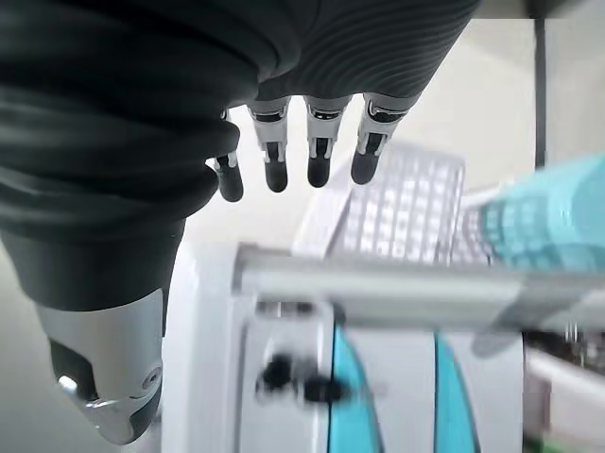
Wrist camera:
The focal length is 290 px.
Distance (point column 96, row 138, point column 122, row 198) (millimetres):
10
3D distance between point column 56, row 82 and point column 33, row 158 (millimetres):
11
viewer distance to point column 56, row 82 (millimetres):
37
